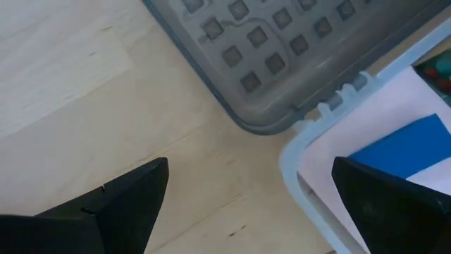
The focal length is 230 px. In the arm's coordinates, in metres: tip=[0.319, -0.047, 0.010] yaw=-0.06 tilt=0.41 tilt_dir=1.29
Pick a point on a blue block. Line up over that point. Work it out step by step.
Blue block: pixel (404, 144)
Spot straight below the gripper: (241, 164)
Gap right in the image ~ 0.078 m
Gap up in the image ~ 0.011 m
Image right, in the arm's axes = (cos(yaw), sin(yaw)) = (cos(-0.06), sin(-0.06)) = (0.998, -0.060)
Image up, in the arm's axes = (-sin(yaw), cos(yaw)) = (0.060, 0.998)
Move = gap right * image right + gap up * image up = 0.078 * (0.998, -0.060) + 0.011 * (0.060, 0.998) = (0.079, 0.006) m
New position = tip + move = (0.319, -0.047) + (0.079, 0.006) = (0.398, -0.041) m
Length of the move = sqrt(0.079**2 + 0.006**2) = 0.079 m
Lined up already (within 0.02 m)? 0.079 >= 0.02, so no
